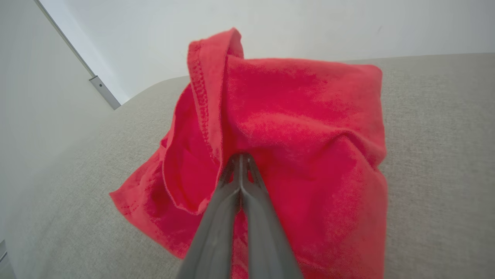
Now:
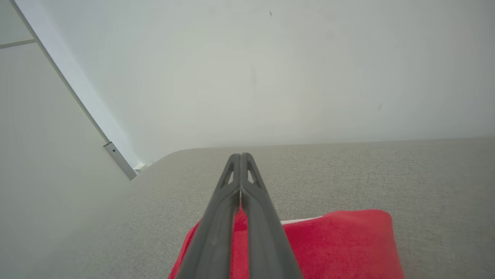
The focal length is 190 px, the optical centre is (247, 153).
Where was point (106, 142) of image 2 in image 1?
[92, 75]
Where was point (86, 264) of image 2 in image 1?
[82, 164]
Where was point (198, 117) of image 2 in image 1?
[189, 43]
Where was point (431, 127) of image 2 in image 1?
[430, 51]
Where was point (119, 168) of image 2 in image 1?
[108, 106]
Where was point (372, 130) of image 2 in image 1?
[371, 54]
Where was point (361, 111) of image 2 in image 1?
[362, 31]
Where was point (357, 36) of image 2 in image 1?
out of view
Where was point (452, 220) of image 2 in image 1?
[436, 92]
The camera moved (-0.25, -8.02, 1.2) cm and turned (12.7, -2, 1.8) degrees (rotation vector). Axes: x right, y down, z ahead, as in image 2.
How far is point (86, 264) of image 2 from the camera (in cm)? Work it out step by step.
Match in image 1: (82, 164)
Lens distortion: too large to triangulate
Depth ≈ 28.1 cm
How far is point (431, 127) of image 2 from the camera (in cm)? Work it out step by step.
Match in image 1: (430, 51)
Lens distortion: too large to triangulate
Depth ≈ 38.1 cm
